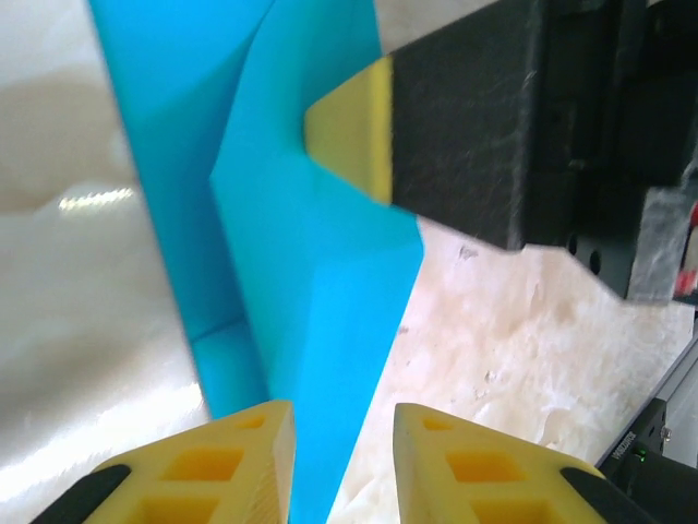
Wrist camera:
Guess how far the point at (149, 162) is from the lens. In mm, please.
About 107 mm from the camera.
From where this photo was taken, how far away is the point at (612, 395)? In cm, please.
I'd say 35.4 cm.
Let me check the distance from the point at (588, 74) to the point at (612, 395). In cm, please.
Looks like 35.2 cm.
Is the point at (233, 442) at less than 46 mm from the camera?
No
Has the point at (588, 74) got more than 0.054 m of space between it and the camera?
Yes
